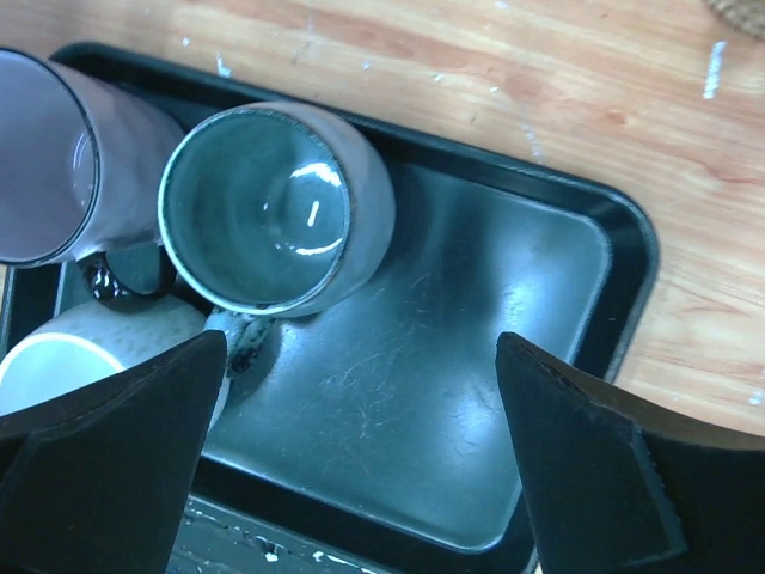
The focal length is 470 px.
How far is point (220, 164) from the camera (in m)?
0.219
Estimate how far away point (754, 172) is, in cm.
22.7
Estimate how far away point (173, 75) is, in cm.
24.1
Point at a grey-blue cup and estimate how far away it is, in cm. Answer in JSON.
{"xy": [277, 206], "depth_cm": 26.6}
